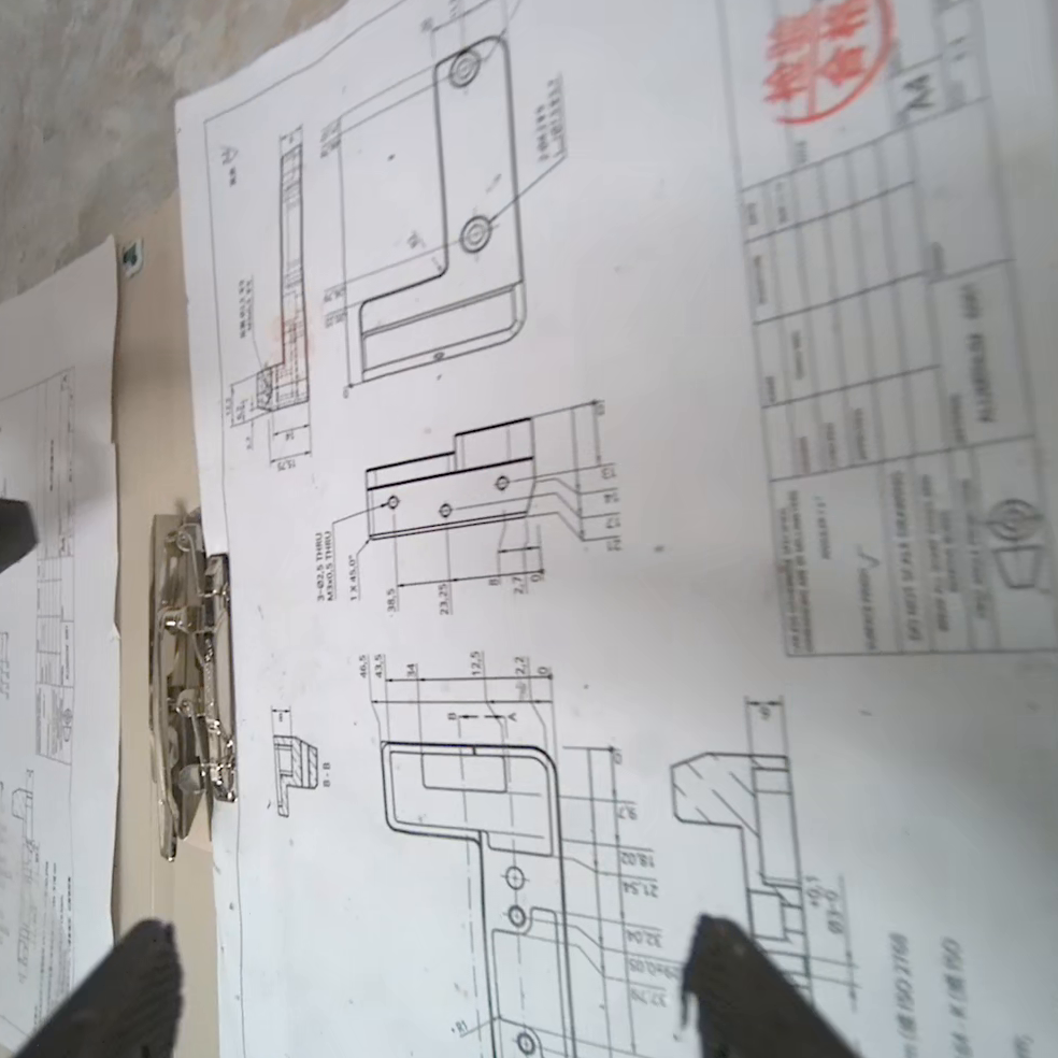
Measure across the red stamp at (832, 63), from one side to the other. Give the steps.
Real size ≈ 2.0 cm
Edges: (812, 7), (847, 105)
Size in pixels = sqrt((847 - 812)^2 + (105 - 7)^2) = 104 px
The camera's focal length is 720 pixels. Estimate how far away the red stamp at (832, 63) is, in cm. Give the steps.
Distance from the camera = focal length * real size / size in pixels = 720 * 2.0 / 104 = 13.8 cm
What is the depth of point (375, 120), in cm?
20.4
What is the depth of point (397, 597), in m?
0.19
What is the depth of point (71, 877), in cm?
27.6
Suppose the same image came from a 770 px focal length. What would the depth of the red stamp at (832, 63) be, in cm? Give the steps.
Distance from the camera = focal length * real size / size in pixels = 770 * 2.0 / 104 = 14.8 cm
